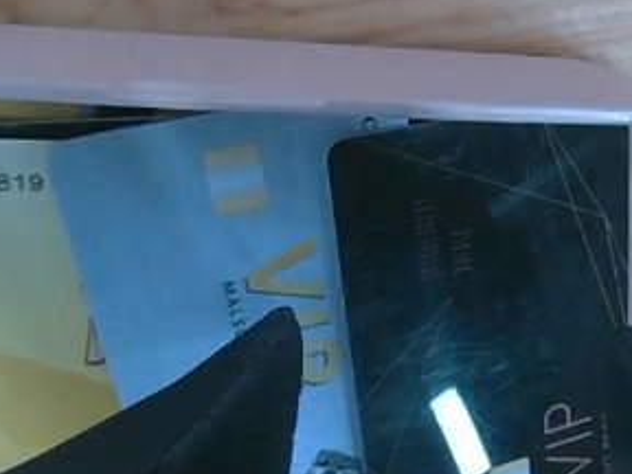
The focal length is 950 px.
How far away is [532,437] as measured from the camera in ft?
0.571

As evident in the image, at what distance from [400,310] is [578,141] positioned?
0.041m

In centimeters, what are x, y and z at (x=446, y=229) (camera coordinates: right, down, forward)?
(2.2, -0.1, 15.4)

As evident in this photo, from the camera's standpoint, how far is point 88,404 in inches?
6.33

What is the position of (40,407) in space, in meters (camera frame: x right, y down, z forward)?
(-0.043, 0.027, 0.160)

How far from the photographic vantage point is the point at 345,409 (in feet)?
0.546

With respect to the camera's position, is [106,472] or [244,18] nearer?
[106,472]

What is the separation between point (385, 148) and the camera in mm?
147

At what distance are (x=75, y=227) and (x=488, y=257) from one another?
0.065m

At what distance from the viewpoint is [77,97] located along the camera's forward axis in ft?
0.401

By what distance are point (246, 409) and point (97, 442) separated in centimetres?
1.9

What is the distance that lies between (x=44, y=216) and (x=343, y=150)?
0.045 meters

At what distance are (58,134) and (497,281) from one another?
7.3cm

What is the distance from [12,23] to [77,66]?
0.115 ft

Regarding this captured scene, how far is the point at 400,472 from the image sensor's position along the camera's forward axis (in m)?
0.172

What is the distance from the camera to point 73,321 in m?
0.155

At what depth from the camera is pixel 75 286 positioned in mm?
153

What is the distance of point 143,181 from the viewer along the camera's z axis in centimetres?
14.7

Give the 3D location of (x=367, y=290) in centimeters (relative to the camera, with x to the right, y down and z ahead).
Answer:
(0.9, 0.9, 15.6)
